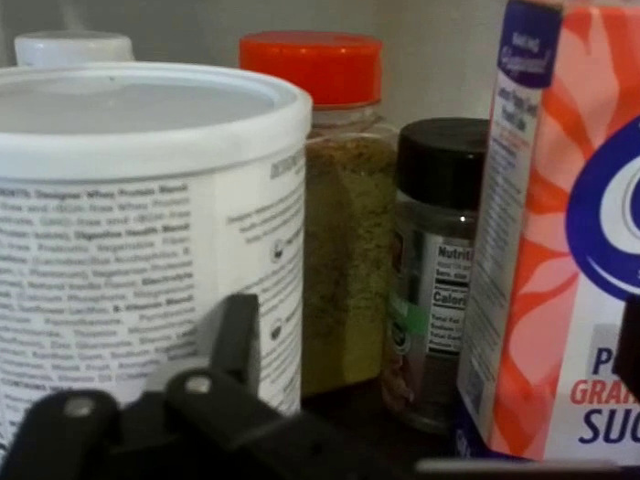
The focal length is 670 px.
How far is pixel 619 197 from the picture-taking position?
0.588 ft

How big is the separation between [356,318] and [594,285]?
11.1 cm

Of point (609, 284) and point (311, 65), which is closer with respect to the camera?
point (609, 284)

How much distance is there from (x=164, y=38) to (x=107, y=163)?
315 mm

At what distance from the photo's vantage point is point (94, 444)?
99 mm

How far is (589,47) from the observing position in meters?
0.163

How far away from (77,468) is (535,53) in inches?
5.65

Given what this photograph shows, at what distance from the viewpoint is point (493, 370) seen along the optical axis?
0.206 meters

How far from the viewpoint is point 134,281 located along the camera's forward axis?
0.138m

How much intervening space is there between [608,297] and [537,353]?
0.026m

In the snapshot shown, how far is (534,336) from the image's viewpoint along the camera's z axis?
195mm

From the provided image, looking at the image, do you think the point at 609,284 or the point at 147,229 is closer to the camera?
the point at 147,229

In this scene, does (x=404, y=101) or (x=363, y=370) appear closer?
(x=363, y=370)

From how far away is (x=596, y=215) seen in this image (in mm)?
181

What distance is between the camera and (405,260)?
251mm

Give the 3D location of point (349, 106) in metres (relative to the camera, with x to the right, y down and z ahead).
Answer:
(0.011, -0.049, 0.247)

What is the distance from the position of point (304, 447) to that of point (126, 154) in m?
0.067

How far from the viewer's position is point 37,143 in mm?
123

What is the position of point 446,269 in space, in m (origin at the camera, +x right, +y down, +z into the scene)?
(0.045, 0.011, 0.240)

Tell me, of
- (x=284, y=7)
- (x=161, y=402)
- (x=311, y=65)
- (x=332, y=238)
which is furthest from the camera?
(x=284, y=7)

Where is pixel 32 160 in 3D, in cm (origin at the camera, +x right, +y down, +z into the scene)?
(-5.3, -1.5, 12.3)

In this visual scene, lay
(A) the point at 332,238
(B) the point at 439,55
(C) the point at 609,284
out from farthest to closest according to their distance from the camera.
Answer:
(B) the point at 439,55 > (A) the point at 332,238 > (C) the point at 609,284
